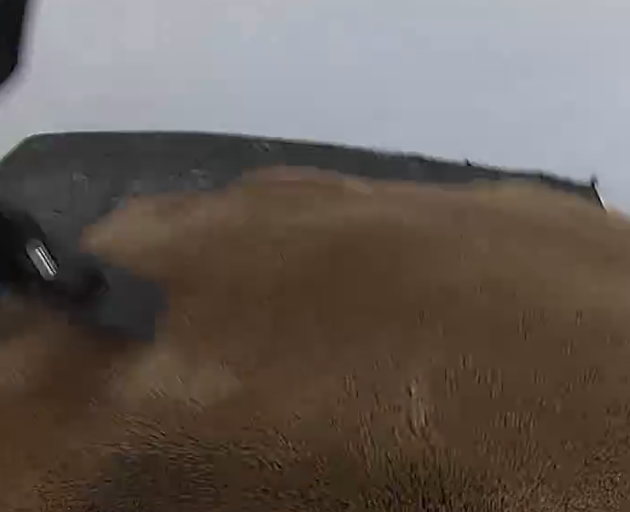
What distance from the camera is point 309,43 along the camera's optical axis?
0.62 metres

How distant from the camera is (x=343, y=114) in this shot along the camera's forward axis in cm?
64.3

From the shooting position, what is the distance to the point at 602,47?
0.52 m

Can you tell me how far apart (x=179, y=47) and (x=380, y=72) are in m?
0.26

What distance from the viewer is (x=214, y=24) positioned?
0.65 metres

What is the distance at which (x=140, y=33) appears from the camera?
2.232 ft

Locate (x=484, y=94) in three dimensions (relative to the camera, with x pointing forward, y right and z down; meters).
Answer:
(0.587, 0.180, -0.186)

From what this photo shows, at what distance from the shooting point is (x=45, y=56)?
74.1 centimetres

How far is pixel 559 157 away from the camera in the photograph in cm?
58.5

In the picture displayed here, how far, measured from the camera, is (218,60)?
26.09 inches

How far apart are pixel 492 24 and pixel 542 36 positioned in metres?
0.05

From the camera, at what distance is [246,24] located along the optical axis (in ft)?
2.08

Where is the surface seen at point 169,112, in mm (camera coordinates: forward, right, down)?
(713, -194, -195)

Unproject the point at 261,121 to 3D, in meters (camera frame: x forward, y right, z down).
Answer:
(0.678, -0.068, -0.167)

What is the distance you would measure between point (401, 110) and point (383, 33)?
92mm
